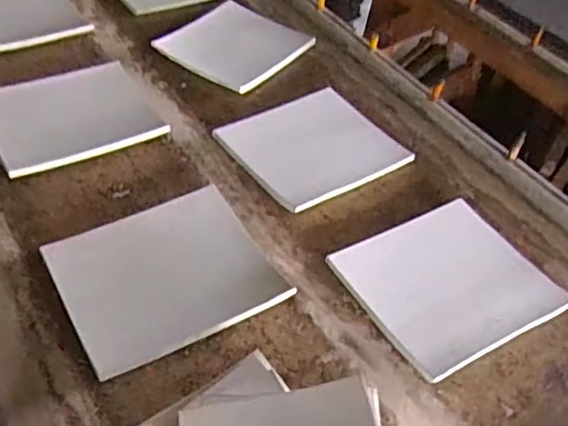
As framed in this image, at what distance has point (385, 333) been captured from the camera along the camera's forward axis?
792 millimetres

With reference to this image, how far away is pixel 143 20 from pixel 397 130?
0.566m

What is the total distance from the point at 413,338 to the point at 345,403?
22.0 cm

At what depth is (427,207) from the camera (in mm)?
961

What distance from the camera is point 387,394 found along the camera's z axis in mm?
739

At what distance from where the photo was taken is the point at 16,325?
2.408 feet

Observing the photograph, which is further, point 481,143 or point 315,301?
point 481,143

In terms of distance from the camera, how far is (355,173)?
98.2 cm

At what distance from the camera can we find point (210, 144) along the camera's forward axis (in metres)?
0.990

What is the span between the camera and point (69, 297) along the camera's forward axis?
0.749m

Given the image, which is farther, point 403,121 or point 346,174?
point 403,121

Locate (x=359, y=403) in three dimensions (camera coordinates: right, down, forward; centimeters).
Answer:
(7.3, 18.7, 59.3)

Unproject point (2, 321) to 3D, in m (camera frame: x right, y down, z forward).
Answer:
(-0.351, 0.135, 0.734)

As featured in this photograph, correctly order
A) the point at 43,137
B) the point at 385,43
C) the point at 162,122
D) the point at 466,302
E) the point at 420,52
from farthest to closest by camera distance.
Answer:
the point at 420,52
the point at 385,43
the point at 162,122
the point at 43,137
the point at 466,302

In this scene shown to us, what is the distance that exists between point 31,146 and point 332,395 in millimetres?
595

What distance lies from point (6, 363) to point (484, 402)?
22.70 inches

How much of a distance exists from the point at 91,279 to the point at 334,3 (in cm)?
199.9

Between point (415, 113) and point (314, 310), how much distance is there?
474 millimetres

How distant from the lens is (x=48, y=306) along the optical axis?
0.758 meters

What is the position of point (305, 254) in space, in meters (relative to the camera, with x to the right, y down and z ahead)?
(0.030, 0.060, 0.869)

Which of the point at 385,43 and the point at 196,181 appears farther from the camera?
the point at 385,43

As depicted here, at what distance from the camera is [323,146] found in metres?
1.009

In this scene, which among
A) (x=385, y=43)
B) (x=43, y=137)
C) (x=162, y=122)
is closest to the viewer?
(x=43, y=137)
